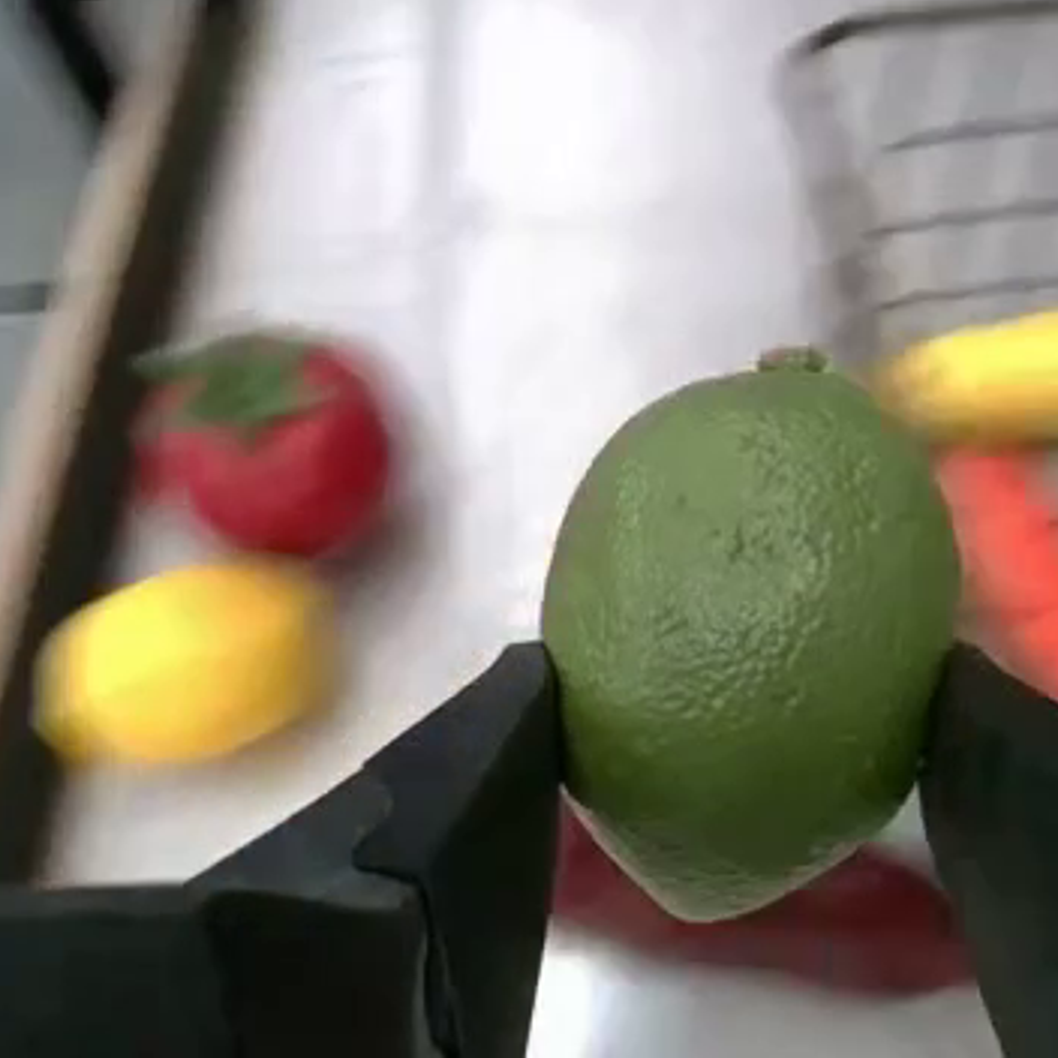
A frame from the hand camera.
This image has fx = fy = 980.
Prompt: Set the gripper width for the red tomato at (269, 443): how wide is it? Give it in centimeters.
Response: Approx. 6.2 cm

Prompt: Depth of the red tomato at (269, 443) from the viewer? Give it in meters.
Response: Approx. 0.258 m

